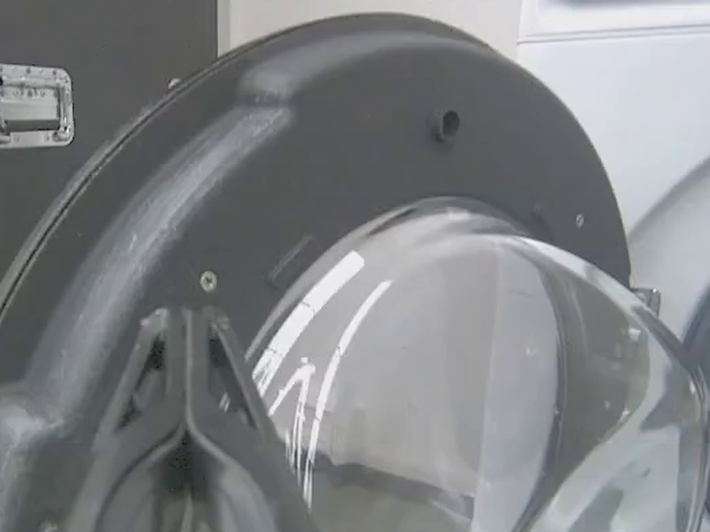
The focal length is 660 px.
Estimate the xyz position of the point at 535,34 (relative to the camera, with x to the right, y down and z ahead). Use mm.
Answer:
(150, -198, 614)

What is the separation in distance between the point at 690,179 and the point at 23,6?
744mm

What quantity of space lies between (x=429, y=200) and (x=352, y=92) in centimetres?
6.4

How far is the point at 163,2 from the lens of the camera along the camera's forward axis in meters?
1.044

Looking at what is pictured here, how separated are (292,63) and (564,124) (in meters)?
0.182

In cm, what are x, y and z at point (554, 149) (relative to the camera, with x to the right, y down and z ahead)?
(10.2, -6.1, 38.0)

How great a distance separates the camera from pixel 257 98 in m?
0.249

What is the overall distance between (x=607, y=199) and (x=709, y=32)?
203 mm

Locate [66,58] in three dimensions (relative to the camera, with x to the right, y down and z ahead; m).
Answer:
(-0.390, -0.289, 0.847)

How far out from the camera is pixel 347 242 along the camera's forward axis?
27.1cm

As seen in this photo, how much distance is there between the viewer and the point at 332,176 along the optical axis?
0.267 metres

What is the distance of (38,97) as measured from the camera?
0.804 m

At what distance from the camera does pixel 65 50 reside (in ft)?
2.774

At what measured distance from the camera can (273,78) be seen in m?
0.252

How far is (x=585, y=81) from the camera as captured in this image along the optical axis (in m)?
0.585

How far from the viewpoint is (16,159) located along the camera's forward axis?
30.54 inches
